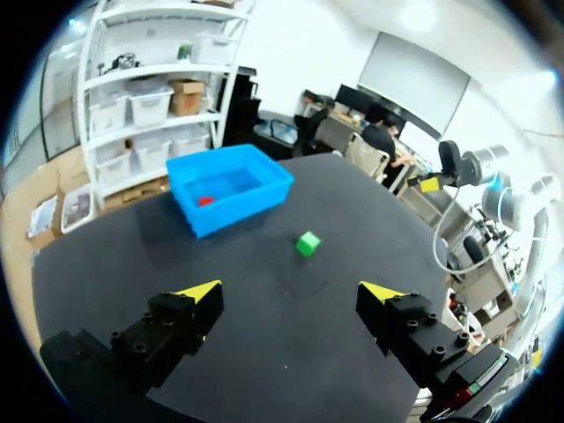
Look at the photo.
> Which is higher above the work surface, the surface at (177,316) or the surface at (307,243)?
The surface at (177,316).
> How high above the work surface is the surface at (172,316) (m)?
0.180 metres.
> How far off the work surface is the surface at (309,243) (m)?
0.028 metres.
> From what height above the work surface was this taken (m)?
0.265 metres.
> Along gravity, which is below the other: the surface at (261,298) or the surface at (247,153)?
The surface at (261,298).
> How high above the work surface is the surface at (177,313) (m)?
0.181 metres.
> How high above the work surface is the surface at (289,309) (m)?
0.000 metres.
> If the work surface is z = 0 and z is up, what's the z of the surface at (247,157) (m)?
0.042 metres.
